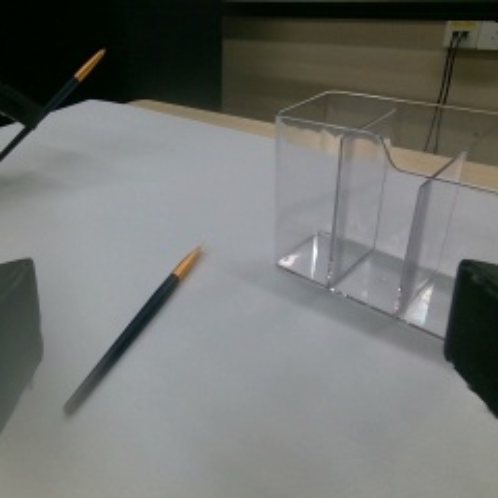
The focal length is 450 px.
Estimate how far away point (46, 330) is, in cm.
25.8
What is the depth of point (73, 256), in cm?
32.3
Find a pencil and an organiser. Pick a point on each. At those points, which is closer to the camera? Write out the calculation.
Pencil: pixel (162, 293), depth ≈ 27.1 cm
Organiser: pixel (413, 181), depth ≈ 20.2 cm
Compare the depths: 20.2 < 27.1
Answer: organiser
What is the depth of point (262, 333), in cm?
24.4
